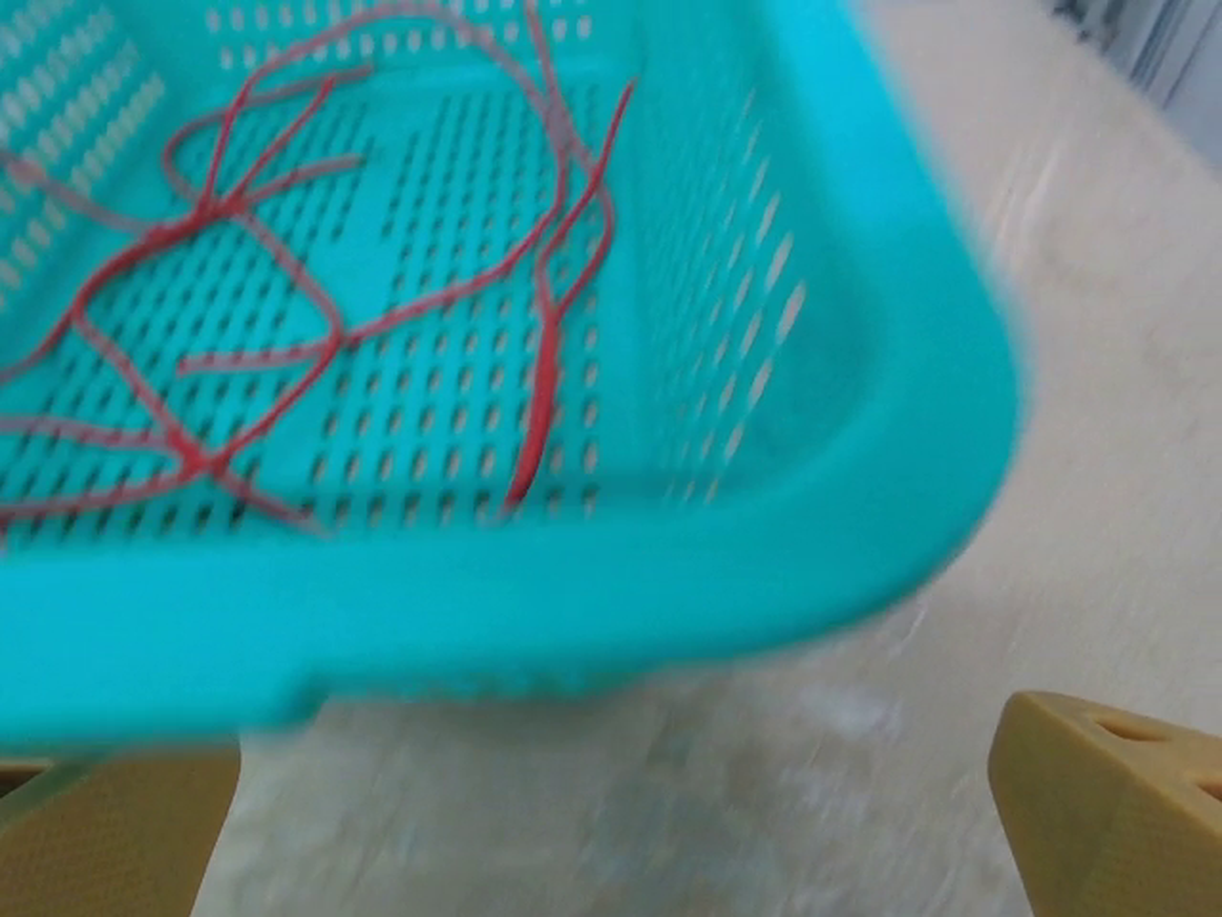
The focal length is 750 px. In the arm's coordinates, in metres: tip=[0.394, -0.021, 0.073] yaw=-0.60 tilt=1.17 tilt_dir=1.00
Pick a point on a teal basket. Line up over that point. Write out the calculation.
Teal basket: pixel (850, 333)
Going straight down, the gripper lands at: (612, 725)
Gap right in the image: about 0.027 m
Gap up in the image: about 0.027 m
Image right, in the arm's axes = (cos(yaw), sin(yaw)) = (cos(-0.60), sin(-0.60)) = (0.825, -0.565)
Image up, in the arm's axes = (-sin(yaw), cos(yaw)) = (0.565, 0.825)
Move = gap right * image right + gap up * image up = 0.027 * (0.825, -0.565) + 0.027 * (0.565, 0.825) = (0.038, 0.007) m
New position = tip + move = (0.394, -0.021) + (0.038, 0.007) = (0.432, -0.014) m
Distance to move = sqrt(0.038^2 + 0.007^2) = 0.039 m
Already lined up (within 0.02 m)? 0.039 >= 0.02, so no
